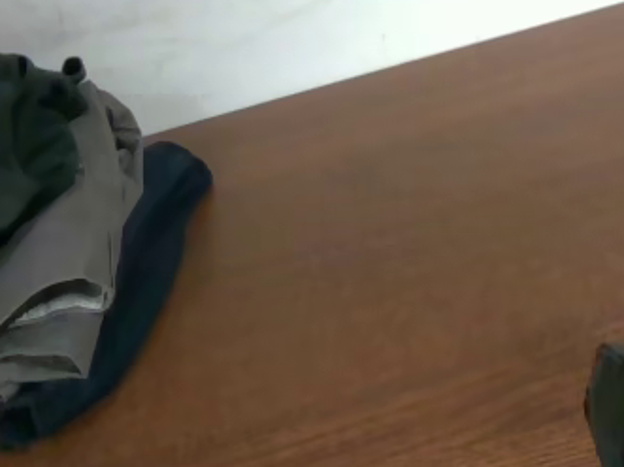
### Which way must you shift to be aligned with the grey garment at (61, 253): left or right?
left

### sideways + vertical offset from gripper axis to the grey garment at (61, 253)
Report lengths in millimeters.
121 to the left, 108 down

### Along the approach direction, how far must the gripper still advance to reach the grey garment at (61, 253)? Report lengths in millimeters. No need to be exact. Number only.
192

